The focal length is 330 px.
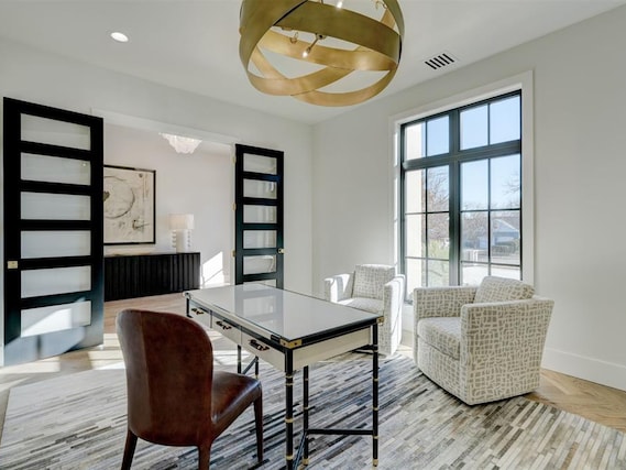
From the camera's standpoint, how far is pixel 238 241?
4.57 meters

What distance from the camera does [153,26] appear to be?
9.48 ft

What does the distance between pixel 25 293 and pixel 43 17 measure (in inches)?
95.2

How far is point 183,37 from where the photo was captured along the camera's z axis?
304 cm

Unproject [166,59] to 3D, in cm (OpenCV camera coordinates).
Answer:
(-147, -177, 343)

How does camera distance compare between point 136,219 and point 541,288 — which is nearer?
point 541,288

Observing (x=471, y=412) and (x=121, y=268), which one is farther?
(x=121, y=268)

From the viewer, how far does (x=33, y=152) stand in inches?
127

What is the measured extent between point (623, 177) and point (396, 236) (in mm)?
2177

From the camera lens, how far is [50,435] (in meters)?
2.07

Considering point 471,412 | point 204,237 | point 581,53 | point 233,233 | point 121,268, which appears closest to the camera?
point 471,412

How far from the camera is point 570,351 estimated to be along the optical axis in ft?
8.96

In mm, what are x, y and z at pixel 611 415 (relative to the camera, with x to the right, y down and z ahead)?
(1969, 1191, 2126)

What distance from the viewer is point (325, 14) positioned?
155 centimetres

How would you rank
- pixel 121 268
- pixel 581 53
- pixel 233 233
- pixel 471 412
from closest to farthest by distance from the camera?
1. pixel 471 412
2. pixel 581 53
3. pixel 233 233
4. pixel 121 268

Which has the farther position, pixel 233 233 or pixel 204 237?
pixel 204 237

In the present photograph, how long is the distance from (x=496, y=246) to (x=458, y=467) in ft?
7.15

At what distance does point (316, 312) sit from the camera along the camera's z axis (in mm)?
1928

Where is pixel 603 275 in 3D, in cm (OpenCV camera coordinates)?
(229, 32, 254)

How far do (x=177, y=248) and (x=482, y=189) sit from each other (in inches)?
222

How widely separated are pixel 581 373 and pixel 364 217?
2.77 m

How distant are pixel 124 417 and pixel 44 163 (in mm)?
2564

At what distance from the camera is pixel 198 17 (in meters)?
2.73
